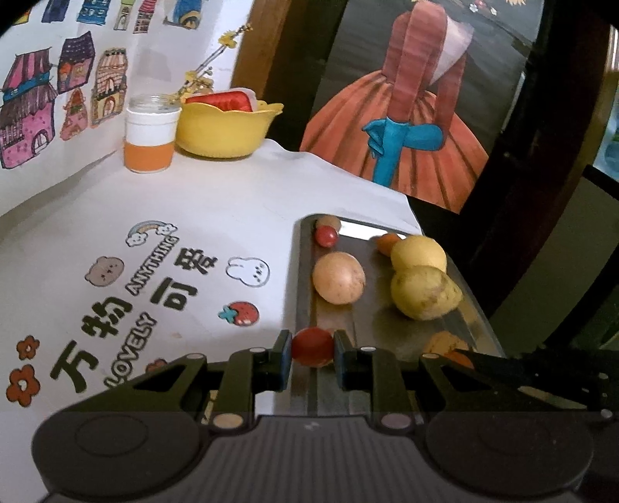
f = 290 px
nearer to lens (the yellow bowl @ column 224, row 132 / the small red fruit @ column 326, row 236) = the small red fruit
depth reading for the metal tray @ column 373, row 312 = 260 mm
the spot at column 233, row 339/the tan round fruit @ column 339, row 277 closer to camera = the spot at column 233, row 339
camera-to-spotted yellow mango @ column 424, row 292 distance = 233 mm
